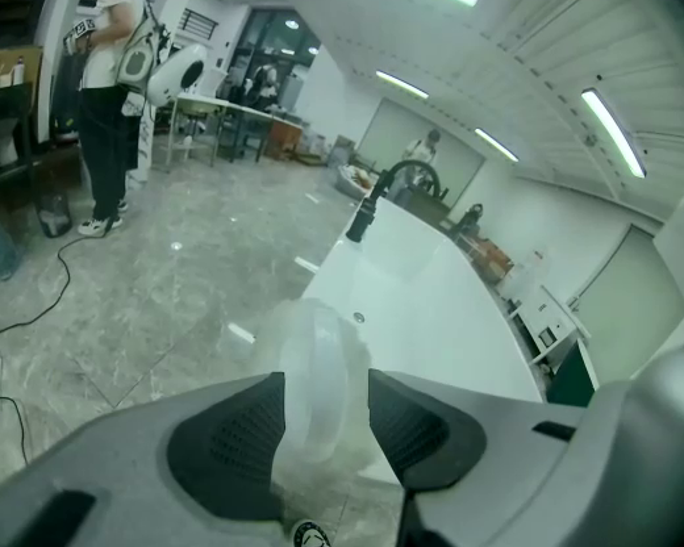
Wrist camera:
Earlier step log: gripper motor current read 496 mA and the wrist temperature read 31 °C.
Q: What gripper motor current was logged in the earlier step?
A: The gripper motor current was logged as 496 mA.
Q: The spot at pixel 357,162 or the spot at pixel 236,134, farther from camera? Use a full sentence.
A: Of the spot at pixel 357,162 and the spot at pixel 236,134, the more distant from the viewpoint is the spot at pixel 357,162.
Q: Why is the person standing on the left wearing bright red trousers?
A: The trousers on the person at the left are black, not red.
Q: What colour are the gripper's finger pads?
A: The gripper's finger pads are black.
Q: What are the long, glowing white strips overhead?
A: Ceiling lights
